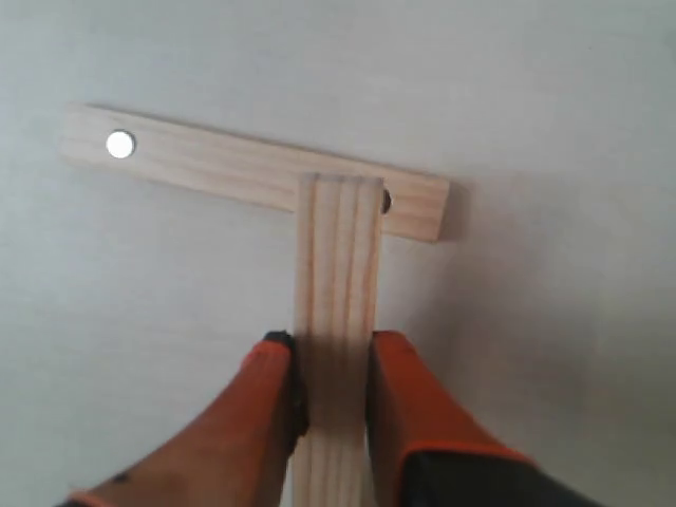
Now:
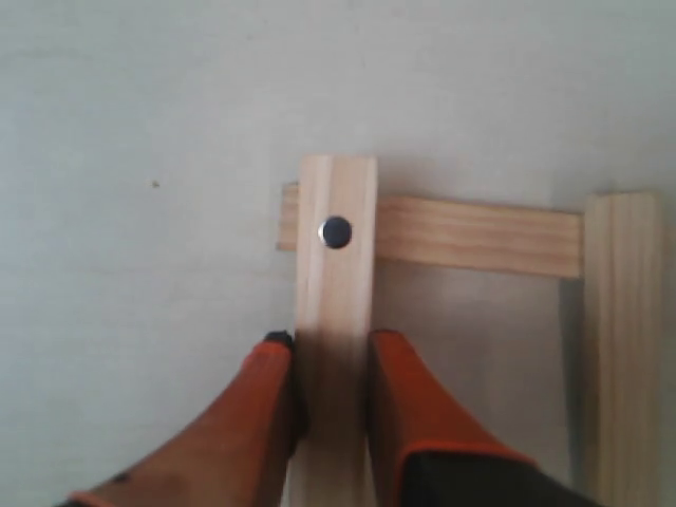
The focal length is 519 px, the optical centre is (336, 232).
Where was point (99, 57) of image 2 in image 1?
out of view
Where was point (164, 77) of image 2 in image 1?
out of view
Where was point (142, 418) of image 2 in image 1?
out of view
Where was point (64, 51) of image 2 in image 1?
out of view
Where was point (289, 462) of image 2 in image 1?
on the gripper
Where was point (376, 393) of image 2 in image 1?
on the gripper
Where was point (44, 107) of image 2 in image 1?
out of view
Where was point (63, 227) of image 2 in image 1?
out of view
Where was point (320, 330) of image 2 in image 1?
moved
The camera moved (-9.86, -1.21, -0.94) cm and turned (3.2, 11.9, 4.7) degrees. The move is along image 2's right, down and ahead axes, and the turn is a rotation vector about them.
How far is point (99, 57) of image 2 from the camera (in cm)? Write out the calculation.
In image 1: out of view, so can't triangulate
Depth by eye: about 13.9 cm
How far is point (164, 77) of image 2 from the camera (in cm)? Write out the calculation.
In image 1: out of view, so can't triangulate
Depth by eye: about 14.0 cm
